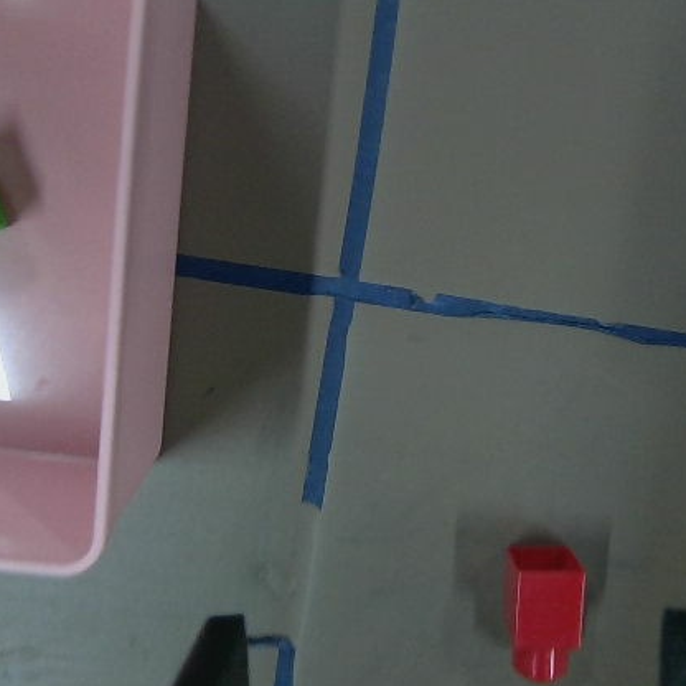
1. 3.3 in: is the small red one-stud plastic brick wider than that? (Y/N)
N
